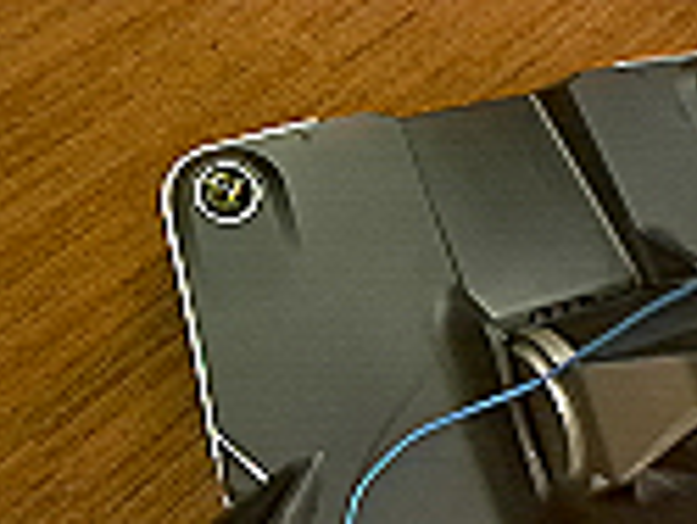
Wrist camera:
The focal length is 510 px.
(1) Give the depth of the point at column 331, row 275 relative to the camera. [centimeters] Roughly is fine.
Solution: Approximately 43cm.
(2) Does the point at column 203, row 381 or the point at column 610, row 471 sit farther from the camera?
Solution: The point at column 203, row 381.
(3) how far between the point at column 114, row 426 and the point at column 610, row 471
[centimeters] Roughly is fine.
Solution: Approximately 59cm.
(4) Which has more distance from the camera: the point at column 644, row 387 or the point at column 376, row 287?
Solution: The point at column 376, row 287.
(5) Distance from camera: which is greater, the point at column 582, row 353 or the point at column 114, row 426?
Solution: The point at column 114, row 426.
